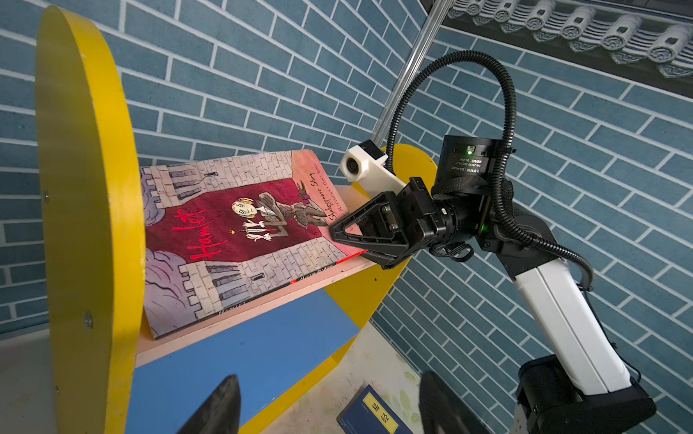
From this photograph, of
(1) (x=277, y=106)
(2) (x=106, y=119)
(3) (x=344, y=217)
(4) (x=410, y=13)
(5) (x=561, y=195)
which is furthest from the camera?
(4) (x=410, y=13)

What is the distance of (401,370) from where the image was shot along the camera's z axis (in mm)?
801

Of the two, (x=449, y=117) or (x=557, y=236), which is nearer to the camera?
(x=557, y=236)

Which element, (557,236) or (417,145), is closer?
(557,236)

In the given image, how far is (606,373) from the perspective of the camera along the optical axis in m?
0.292

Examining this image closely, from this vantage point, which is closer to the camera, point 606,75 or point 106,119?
point 106,119

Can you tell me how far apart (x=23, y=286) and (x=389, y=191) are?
63.9cm

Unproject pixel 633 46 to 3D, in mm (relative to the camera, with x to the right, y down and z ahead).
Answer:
(566, -315, 586)

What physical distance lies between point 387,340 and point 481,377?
0.302 m

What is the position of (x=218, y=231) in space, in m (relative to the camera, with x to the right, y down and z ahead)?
(-0.113, 0.012, 0.223)

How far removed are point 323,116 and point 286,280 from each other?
57.2 centimetres

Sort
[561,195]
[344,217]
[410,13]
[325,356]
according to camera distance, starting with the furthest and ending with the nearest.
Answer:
[410,13] > [561,195] > [325,356] > [344,217]

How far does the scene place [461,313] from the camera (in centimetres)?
79.8

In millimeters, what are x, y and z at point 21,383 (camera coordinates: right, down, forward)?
(-531, 251, 376)

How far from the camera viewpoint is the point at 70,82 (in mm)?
121

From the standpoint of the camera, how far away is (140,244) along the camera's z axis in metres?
0.115

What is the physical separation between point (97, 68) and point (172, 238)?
4.87 inches

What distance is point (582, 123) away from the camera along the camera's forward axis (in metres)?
0.632

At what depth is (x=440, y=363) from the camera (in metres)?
0.843

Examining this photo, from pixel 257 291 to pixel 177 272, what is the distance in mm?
60

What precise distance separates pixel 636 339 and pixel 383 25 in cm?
87.7

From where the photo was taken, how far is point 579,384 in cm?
30.3

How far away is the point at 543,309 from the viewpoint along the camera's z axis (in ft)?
0.964
